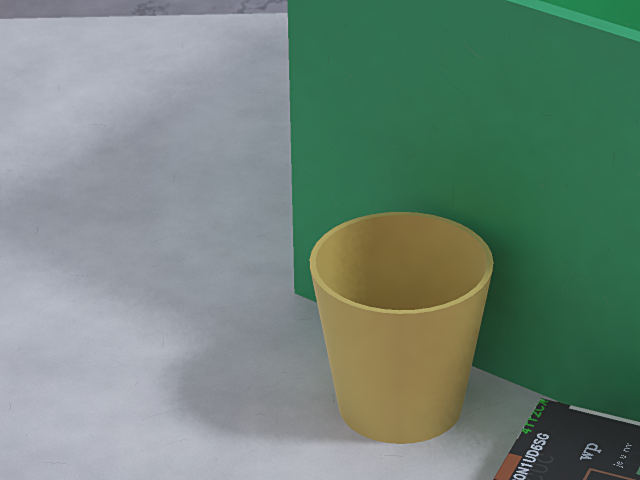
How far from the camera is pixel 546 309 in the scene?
3.846ft

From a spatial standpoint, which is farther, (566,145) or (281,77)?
(281,77)

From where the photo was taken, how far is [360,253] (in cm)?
118.6

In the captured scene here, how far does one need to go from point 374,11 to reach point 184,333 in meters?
0.217

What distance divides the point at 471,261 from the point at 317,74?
12.6cm

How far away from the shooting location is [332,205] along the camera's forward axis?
4.042 feet

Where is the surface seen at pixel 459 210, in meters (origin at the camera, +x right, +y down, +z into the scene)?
(0.071, -0.015, 1.177)

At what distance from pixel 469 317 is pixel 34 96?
44.4 cm

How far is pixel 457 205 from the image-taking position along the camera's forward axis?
3.861 ft

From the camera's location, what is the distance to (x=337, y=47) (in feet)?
3.862

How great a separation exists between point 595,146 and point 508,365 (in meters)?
0.154

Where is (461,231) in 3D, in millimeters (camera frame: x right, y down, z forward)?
(71, -4, 1171)

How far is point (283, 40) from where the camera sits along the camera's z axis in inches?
60.22

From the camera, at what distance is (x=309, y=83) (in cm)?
120.1

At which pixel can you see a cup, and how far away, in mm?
(401, 351), 1126 mm

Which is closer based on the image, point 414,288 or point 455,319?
point 455,319

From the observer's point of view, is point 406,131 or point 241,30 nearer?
point 406,131

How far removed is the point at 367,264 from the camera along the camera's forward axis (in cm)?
119.0
